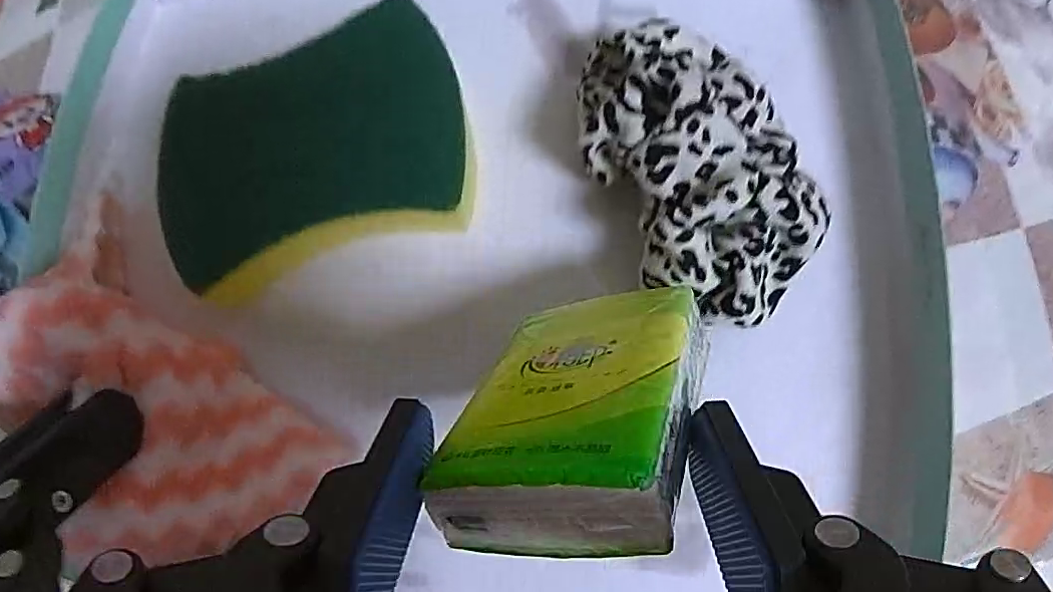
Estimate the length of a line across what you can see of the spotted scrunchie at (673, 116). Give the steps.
Actual size ~ 8.9 cm
Edge pixels: (628, 29), (771, 314)
Size in the image = sqrt((771 - 628)**2 + (314 - 29)**2) = 319 px
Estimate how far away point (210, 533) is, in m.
0.130
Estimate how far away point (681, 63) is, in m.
0.149
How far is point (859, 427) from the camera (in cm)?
16.3
